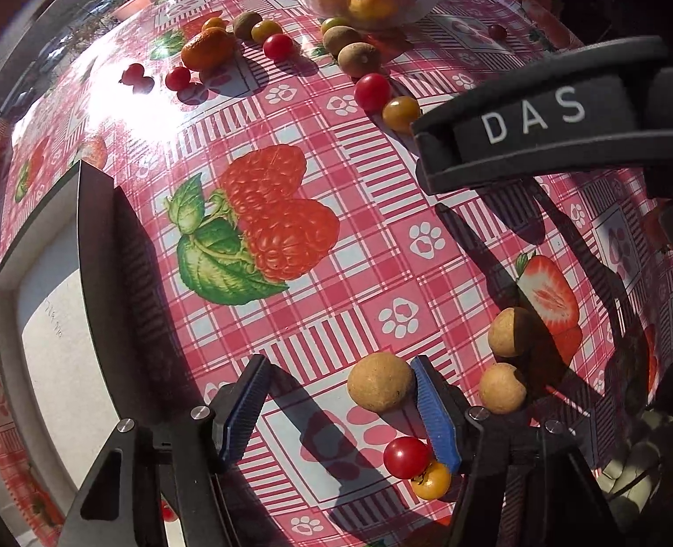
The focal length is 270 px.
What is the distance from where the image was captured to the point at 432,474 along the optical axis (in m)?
0.09

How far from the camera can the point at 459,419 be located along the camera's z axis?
0.07 metres

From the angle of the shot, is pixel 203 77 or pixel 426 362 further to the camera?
pixel 203 77

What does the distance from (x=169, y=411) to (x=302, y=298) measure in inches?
3.73

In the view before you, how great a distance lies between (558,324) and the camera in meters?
0.11

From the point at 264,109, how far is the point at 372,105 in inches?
2.33

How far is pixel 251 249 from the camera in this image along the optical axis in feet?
0.39

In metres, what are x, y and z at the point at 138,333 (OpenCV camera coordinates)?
(-0.106, 0.030, 0.113)

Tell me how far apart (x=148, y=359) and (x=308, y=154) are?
0.13 m

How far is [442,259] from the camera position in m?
0.12

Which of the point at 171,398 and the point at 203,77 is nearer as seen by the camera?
the point at 171,398

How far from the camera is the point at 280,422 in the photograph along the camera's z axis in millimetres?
108

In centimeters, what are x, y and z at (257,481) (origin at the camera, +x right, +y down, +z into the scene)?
(-4.1, 10.4, 10.3)

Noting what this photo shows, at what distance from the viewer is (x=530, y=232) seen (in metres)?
0.12

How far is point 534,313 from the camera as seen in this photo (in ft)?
0.37

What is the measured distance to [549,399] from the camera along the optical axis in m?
0.10

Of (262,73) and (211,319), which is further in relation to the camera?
(262,73)

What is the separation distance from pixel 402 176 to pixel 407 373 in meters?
0.09

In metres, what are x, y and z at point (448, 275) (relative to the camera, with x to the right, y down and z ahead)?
(0.051, 0.000, 0.115)

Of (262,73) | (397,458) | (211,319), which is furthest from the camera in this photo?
(262,73)

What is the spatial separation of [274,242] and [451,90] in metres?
0.14

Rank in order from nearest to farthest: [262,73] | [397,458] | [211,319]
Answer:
[397,458] < [211,319] < [262,73]

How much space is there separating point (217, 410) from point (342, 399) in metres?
0.06
